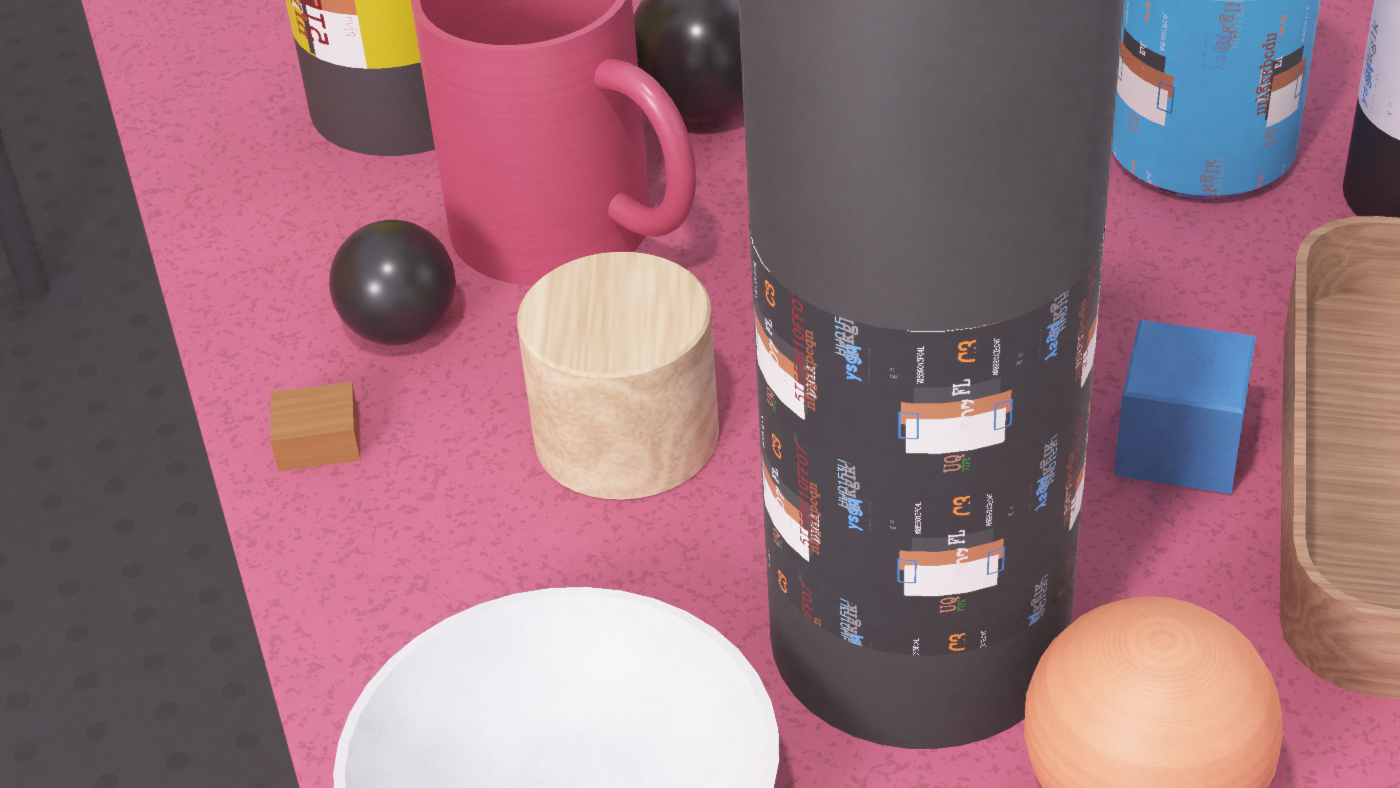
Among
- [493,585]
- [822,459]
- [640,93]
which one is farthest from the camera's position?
[640,93]

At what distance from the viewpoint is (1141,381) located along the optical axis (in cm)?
68.2

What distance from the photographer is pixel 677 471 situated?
0.706 meters

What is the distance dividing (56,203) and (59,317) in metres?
0.169

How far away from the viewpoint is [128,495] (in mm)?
1771

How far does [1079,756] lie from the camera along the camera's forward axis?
0.565 meters

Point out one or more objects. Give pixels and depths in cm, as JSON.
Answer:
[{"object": "ball", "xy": [1152, 702], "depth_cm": 55.7}, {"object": "mug", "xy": [546, 132], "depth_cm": 74.6}]

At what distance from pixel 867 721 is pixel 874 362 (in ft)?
0.443

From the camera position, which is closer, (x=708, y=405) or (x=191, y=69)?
(x=708, y=405)

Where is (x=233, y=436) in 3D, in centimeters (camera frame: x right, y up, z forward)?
(-15.4, -1.4, 74.0)

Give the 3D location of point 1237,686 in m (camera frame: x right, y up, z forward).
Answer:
(0.135, -0.074, 0.562)

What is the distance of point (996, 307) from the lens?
522 mm

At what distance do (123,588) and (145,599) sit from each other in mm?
23

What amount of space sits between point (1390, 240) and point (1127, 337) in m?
0.092

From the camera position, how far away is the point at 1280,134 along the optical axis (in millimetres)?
788

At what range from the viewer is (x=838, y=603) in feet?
1.964

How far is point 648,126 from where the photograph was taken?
0.857m

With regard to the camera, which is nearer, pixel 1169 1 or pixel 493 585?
pixel 493 585
